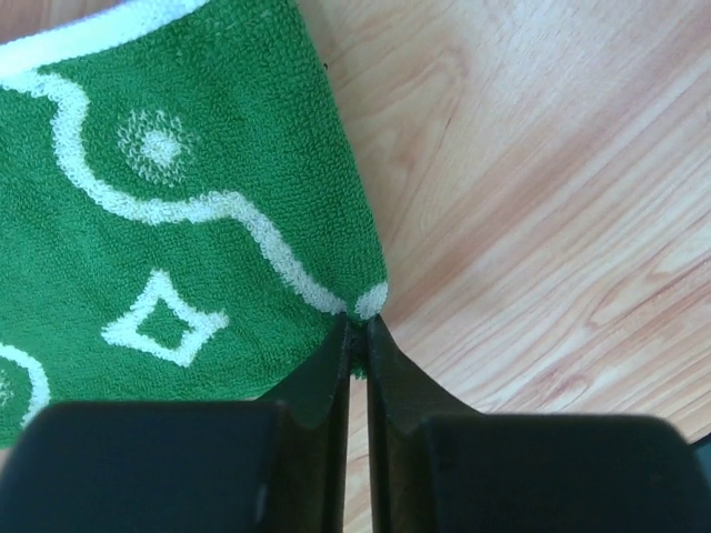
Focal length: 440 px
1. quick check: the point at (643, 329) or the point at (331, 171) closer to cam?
The point at (331, 171)
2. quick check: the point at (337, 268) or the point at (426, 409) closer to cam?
The point at (426, 409)
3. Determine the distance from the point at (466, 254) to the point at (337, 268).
4.1 cm
